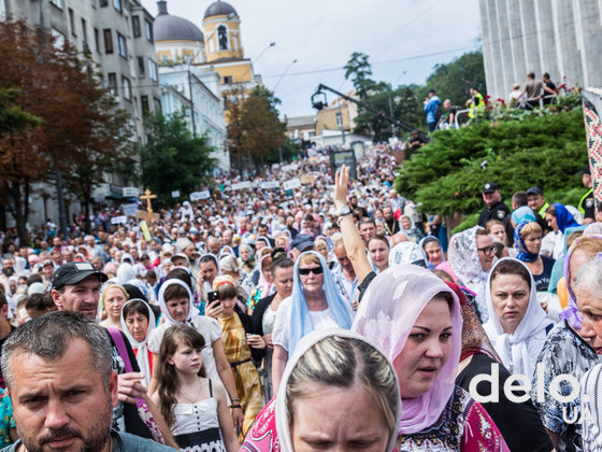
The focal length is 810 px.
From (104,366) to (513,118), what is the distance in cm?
2030

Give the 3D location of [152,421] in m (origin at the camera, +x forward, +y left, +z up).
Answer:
(4.76, 0.88, -1.15)

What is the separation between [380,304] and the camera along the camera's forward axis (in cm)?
317

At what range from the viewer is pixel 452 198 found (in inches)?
719

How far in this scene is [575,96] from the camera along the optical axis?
854 inches

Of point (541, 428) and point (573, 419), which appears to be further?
point (573, 419)

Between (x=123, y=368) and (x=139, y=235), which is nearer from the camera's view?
(x=123, y=368)

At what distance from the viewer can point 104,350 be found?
312cm

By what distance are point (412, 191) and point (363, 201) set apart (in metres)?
14.7

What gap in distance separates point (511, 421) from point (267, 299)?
530 centimetres

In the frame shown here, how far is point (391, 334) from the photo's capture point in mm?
3118

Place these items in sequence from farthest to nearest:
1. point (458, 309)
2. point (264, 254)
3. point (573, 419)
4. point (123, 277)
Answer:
point (123, 277) > point (264, 254) > point (573, 419) > point (458, 309)

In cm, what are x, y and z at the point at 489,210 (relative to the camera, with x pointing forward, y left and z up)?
(1254, -292, 24)

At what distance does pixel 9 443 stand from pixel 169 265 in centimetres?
994

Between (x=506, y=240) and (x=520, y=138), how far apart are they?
10.3m

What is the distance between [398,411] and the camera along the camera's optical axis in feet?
8.04

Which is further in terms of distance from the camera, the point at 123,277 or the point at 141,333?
the point at 123,277

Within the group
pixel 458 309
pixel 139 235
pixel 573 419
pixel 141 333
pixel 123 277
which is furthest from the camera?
pixel 139 235

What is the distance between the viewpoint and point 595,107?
15005 millimetres

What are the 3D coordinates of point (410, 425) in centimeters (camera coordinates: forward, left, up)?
(296, -40, -73)

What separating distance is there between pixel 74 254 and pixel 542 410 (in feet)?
53.6

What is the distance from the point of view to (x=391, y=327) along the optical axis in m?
3.13

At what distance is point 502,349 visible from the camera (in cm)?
515
